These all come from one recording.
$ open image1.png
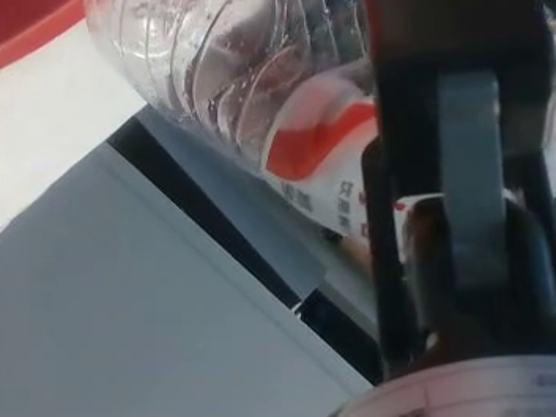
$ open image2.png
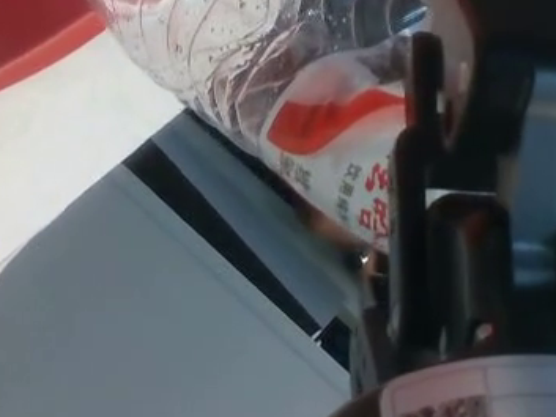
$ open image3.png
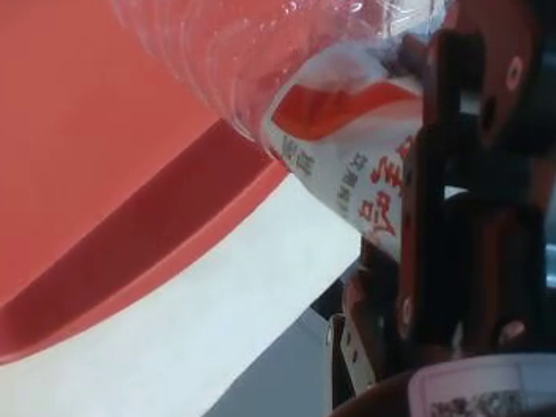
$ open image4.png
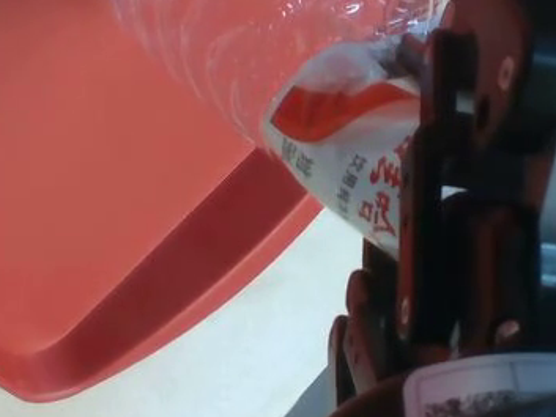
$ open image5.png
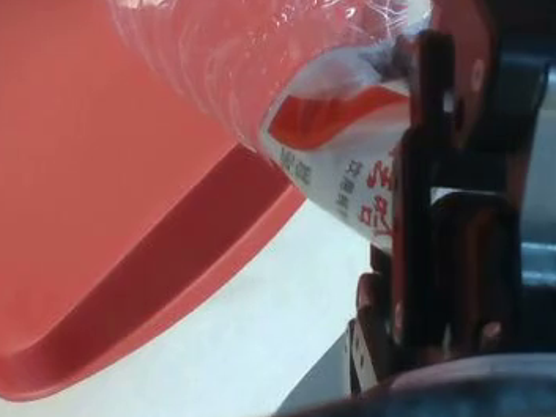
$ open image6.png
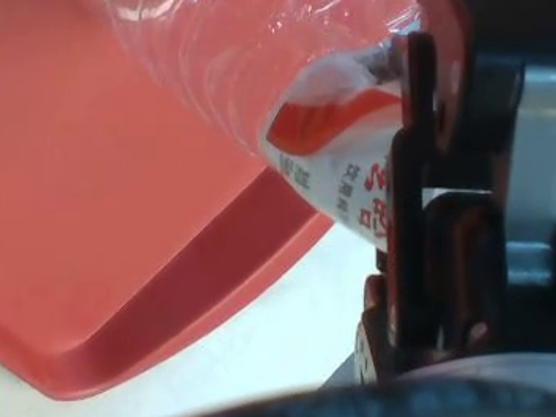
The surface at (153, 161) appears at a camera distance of 0.39 m.
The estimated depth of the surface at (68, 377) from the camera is 0.40 m.
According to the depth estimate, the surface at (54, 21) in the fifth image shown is 0.31 m from the camera.
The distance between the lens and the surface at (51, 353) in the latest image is 0.40 m.
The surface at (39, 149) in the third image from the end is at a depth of 0.33 m.
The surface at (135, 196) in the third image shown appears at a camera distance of 0.40 m.
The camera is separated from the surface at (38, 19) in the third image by 0.31 m.
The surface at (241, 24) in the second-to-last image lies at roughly 0.26 m from the camera.
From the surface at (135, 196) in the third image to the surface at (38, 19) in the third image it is 0.11 m.
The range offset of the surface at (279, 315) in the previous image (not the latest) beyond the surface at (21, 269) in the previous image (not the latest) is 0.17 m.
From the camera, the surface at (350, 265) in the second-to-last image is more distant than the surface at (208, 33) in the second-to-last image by 0.30 m.
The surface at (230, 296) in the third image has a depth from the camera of 0.52 m.
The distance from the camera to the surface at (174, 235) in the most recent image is 0.42 m.
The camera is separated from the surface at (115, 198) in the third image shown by 0.39 m.
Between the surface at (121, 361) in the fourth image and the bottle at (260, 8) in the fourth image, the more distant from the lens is the surface at (121, 361) in the fourth image.
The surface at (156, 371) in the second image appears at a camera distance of 1.16 m.
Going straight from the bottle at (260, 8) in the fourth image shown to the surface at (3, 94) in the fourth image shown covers 0.11 m.
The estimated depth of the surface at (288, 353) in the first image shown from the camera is 1.16 m.
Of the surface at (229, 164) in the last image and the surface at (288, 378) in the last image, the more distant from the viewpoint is the surface at (288, 378) in the last image.
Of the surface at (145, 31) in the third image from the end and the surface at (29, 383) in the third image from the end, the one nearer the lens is the surface at (145, 31) in the third image from the end.
